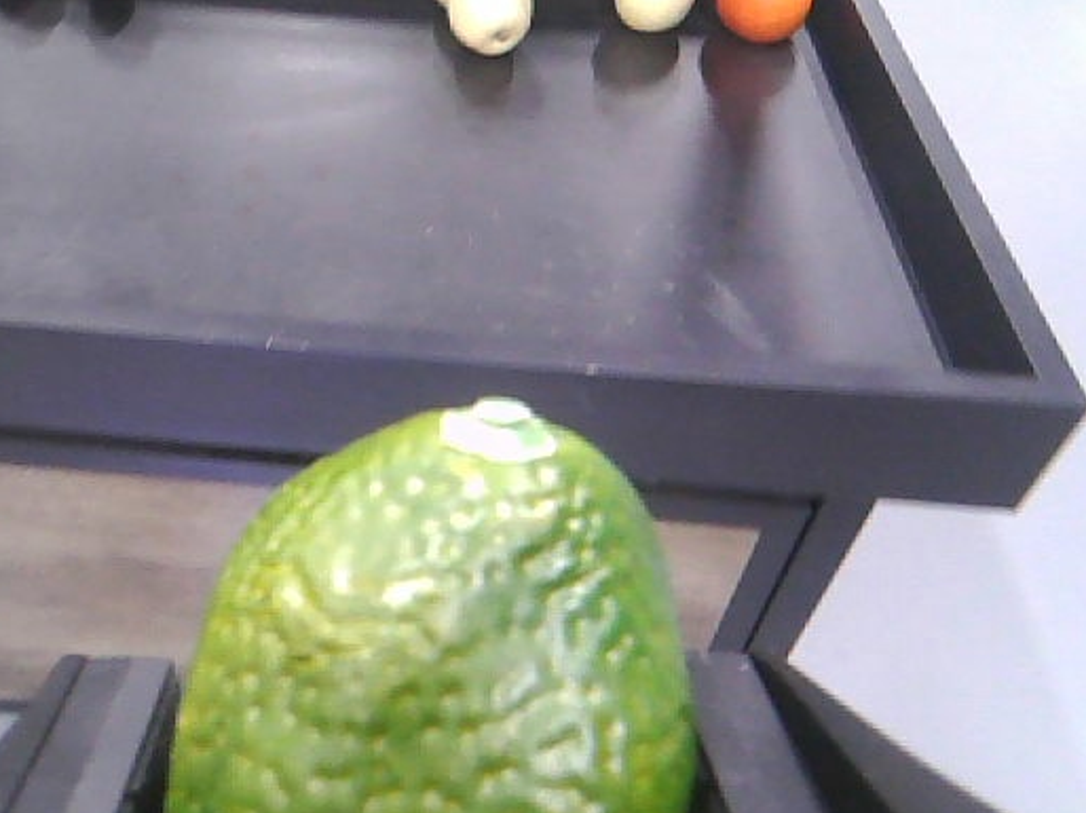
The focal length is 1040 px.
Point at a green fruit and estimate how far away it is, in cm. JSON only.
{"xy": [432, 750], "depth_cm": 9.7}
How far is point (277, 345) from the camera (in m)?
0.636
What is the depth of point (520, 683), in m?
0.100
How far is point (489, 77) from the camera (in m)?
1.020
